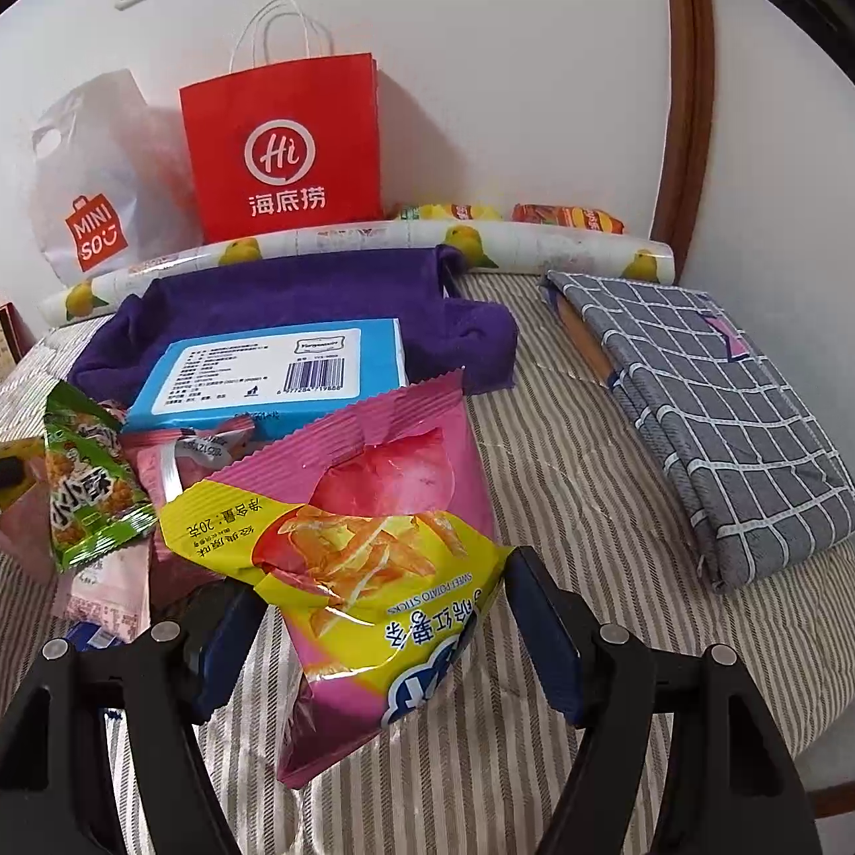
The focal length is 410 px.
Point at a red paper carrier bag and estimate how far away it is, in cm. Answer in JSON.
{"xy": [281, 139], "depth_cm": 35.5}
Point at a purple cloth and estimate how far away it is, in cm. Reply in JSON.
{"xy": [449, 330], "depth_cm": 29.2}
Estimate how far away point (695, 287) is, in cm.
49.3
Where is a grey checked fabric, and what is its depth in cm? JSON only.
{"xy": [703, 399], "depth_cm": 23.5}
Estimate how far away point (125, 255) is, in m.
0.402
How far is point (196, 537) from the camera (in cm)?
9.8
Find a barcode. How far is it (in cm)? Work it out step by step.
Pixel: (307, 375)
Edge pixels: (286, 376), (343, 373)
Size in pixels = √((343 - 286)² + (376 - 373)²) = 57 px
Actual size ≈ 3.0 cm
Depth = focal length · actual size / size in pixels = 410 · 3.0 / 57 = 21.6 cm
